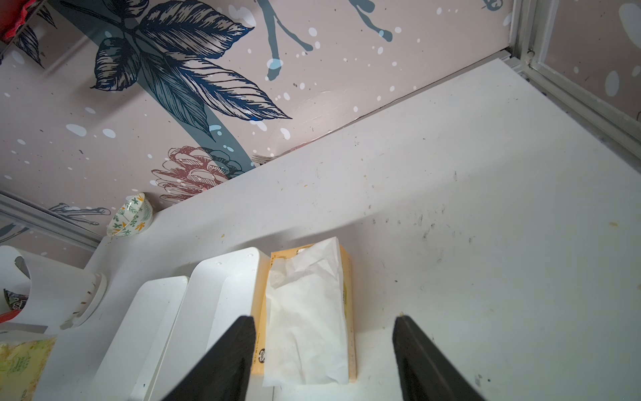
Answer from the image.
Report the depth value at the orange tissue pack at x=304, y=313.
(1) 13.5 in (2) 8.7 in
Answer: 2
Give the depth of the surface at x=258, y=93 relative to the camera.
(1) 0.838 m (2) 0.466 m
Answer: 2
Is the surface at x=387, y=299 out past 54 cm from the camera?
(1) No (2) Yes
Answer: 1
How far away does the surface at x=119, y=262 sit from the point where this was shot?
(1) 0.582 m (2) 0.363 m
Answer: 1
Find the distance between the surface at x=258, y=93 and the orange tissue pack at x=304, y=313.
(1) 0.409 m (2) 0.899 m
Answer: 1
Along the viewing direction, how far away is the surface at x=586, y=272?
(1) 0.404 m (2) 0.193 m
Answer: 2
